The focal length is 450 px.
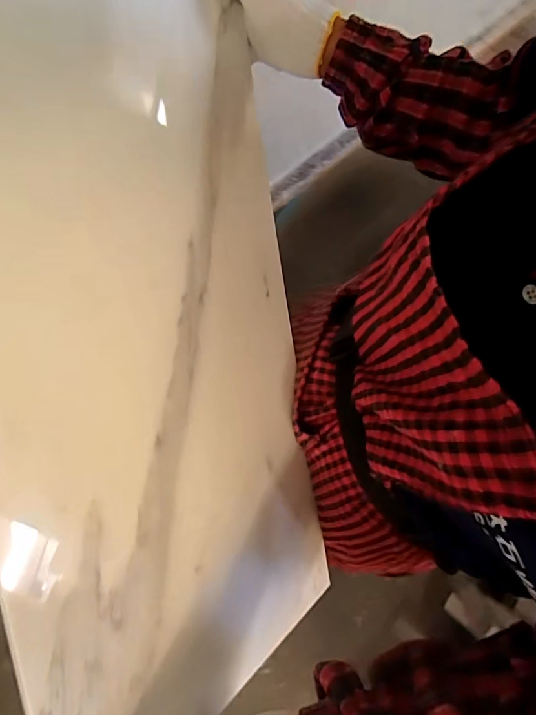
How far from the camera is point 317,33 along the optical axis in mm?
370

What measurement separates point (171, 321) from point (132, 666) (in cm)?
24.1

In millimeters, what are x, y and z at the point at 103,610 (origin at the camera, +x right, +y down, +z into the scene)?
(-109, 165, 301)

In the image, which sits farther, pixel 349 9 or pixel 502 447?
pixel 349 9

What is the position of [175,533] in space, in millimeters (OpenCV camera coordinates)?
(-72, 132, 348)

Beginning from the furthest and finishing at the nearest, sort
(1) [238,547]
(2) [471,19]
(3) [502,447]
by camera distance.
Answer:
(2) [471,19] → (1) [238,547] → (3) [502,447]

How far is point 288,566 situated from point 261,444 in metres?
0.131

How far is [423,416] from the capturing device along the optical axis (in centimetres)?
25.1

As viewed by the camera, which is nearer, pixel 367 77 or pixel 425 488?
pixel 425 488

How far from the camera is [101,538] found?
302mm

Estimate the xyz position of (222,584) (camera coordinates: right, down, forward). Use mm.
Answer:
(-40, 189, 392)

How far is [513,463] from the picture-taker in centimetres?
19.8

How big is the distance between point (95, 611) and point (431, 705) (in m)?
0.218

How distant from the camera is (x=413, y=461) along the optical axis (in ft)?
0.938

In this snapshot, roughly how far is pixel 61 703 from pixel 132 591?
6.8 cm

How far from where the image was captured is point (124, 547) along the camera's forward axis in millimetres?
312

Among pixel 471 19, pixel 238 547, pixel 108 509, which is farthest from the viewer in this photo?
pixel 471 19

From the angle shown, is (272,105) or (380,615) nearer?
(272,105)

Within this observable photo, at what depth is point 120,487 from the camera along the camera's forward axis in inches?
12.32

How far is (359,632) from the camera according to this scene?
1059 mm

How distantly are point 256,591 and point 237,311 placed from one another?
25.8cm

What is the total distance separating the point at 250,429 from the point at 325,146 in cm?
38.7

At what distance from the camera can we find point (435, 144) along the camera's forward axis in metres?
0.403
